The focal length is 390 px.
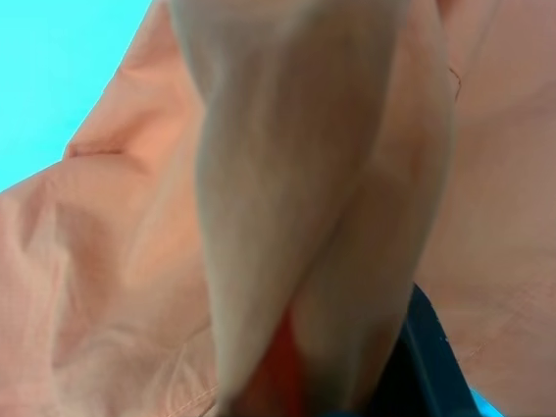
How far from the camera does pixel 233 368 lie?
0.218 ft

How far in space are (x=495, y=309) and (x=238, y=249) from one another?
0.298 ft

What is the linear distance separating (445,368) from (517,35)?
0.086 meters

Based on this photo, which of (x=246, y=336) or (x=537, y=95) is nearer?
(x=246, y=336)

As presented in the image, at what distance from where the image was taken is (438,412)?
0.204ft

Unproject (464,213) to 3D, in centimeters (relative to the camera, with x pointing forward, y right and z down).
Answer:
(11.1, 5.4, 0.1)

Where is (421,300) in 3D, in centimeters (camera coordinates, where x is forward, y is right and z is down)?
(7.8, 2.9, 1.9)

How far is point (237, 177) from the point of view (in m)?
0.066

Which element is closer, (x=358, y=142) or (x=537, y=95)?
(x=358, y=142)

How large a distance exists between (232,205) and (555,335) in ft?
0.379

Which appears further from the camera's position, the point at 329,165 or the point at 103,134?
the point at 103,134

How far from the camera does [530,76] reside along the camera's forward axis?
0.334 ft

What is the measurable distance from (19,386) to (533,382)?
0.163 metres

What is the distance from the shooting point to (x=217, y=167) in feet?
0.224

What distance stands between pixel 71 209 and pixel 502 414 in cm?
15.7

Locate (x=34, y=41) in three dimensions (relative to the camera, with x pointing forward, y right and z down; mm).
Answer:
(192, -123, -84)

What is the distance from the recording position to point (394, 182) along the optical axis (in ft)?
0.229

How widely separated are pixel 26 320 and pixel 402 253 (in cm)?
11.4

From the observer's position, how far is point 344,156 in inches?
2.67

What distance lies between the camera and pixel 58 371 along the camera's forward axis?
0.117 metres

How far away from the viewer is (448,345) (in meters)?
0.069
